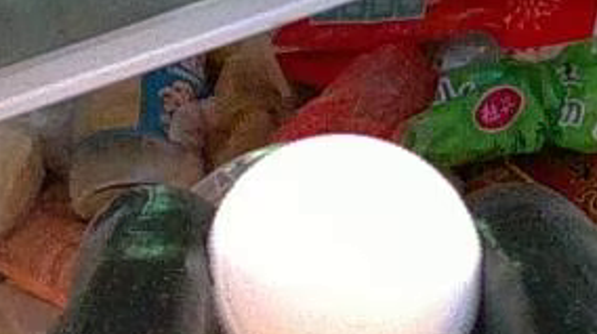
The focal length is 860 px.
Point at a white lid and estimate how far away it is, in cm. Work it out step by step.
Pixel: (341, 242)
Opposite edges: (213, 273), (478, 273)
Size in the image = 478 - 213 = 265 px
True size: about 2.6 cm
Distance from the camera = focal length * true size / size in the image = 860 * 2.6 / 265 = 8.4 cm
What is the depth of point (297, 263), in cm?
8.2
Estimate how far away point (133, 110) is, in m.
0.495
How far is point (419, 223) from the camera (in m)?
0.085
